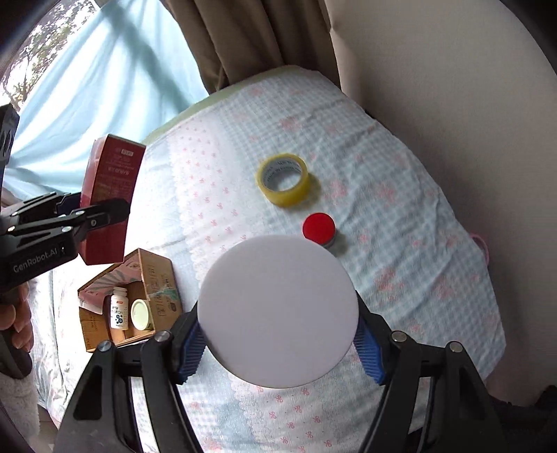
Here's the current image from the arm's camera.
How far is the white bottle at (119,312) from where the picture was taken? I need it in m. Around 0.381 metres.
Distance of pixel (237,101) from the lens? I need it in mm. I'd say 528 millimetres.
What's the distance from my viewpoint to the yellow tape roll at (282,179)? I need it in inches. I'd estimate 16.3 inches.
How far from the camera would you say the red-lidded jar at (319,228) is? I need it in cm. Roughly 32.9 centimetres.
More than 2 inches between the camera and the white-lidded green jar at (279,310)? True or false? True
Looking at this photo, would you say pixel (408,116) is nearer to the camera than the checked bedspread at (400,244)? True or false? False
